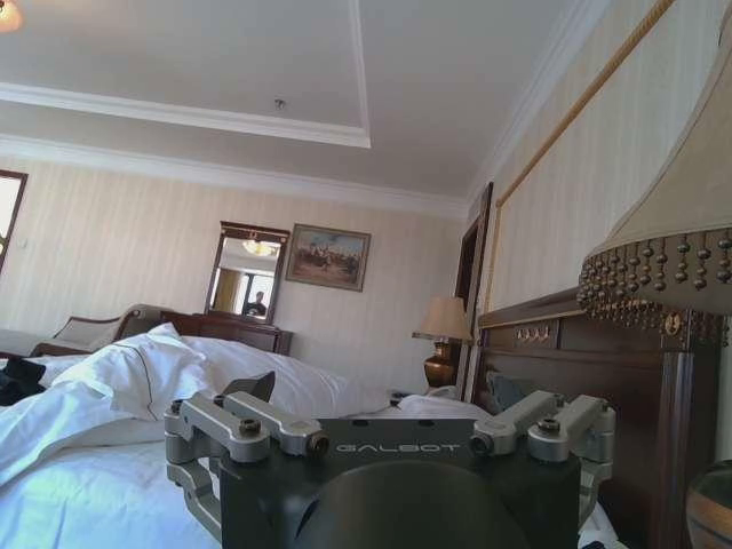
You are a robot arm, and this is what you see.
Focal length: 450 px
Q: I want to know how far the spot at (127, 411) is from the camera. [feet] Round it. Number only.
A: 3
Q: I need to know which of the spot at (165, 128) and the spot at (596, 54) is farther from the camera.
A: spot at (165, 128)
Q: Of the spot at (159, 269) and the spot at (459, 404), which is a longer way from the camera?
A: spot at (159, 269)
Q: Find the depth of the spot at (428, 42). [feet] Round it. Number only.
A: 8
